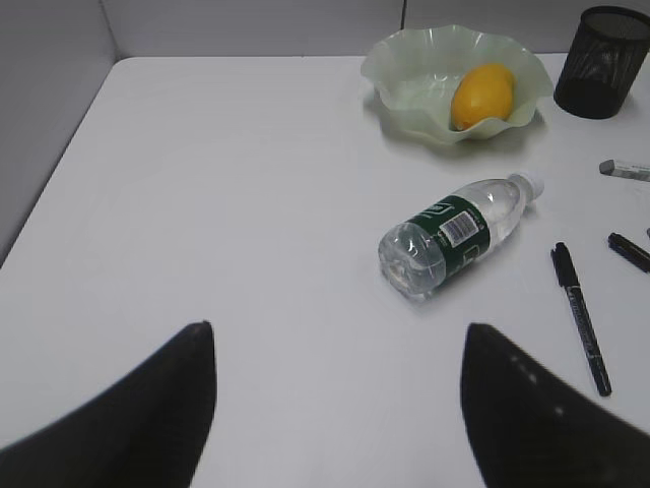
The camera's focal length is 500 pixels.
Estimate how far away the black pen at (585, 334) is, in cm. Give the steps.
Physical size ~ 13.6 cm
Endpoints: (556, 245), (606, 396)
Size in the image = sqrt((606 - 556)**2 + (396 - 245)**2) = 159 px
Depth = focal length * physical size / size in the image = 500 * 13.6 / 159 = 42.8 cm
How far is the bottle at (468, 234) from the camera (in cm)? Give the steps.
Physical size ~ 5.6 cm
Endpoints: (444, 199), (482, 255)
Size in the image = sqrt((482 - 444)**2 + (255 - 199)**2) = 68 px
Depth = focal length * physical size / size in the image = 500 * 5.6 / 68 = 41.2 cm
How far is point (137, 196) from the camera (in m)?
0.507
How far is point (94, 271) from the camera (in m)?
0.443
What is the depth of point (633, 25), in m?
0.553
